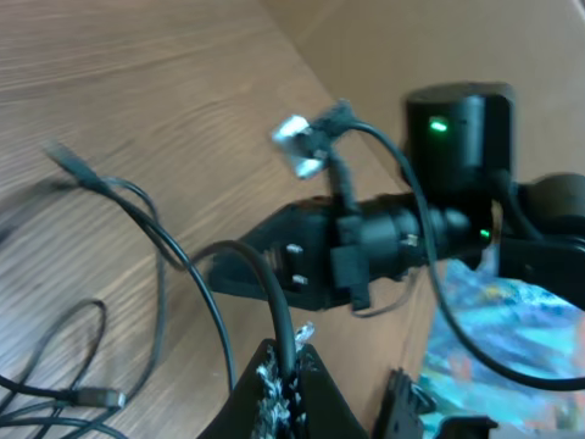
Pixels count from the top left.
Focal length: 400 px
Q1. Which is the far one, the point at (305, 372) or the point at (407, 421)?
A1. That's the point at (407, 421).

Q2. the depth at the point at (67, 121) (centimeters)?
A2. I'd say 42.4cm.

Q3. Tell me how far into the scene the point at (152, 106) sits, measured from the camera. Use centimeters.
A3. It's about 51.2cm away.

